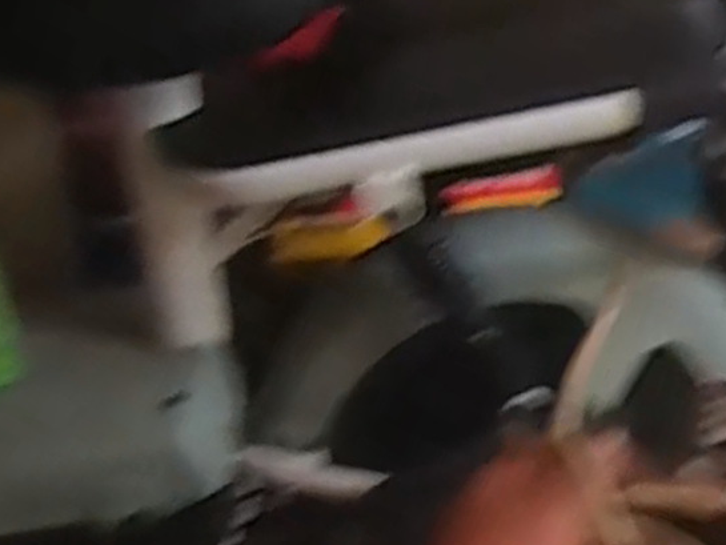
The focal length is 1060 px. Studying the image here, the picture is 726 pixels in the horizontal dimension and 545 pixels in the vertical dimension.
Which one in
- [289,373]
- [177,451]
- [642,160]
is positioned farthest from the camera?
[642,160]

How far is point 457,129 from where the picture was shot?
2.410ft

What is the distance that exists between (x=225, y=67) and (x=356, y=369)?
282mm

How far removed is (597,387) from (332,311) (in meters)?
0.236

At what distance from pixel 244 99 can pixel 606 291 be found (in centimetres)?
35.4

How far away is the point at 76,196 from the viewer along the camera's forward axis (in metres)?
1.019

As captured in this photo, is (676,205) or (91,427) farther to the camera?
(676,205)

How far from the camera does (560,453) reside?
484 mm

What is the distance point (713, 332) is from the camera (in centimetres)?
92.8

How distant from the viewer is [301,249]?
43.06 inches

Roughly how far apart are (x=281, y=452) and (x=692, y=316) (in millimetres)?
381

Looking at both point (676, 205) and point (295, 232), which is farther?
point (676, 205)

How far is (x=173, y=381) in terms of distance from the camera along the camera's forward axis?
33.80 inches

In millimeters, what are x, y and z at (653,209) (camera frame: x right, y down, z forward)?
(345, -74, 1260)

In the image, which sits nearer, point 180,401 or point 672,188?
point 180,401

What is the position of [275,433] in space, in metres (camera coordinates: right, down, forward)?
(-0.080, 0.146, 0.959)

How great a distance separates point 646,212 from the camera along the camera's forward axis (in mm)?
1258

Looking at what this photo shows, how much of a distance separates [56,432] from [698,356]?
21.66 inches

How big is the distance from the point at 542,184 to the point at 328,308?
13.74 inches

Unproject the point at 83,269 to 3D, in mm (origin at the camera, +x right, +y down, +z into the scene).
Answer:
(-268, -3, 1018)

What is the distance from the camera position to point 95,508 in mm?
880

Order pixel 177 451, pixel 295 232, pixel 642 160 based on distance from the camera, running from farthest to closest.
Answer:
1. pixel 642 160
2. pixel 295 232
3. pixel 177 451

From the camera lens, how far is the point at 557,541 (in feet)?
1.443
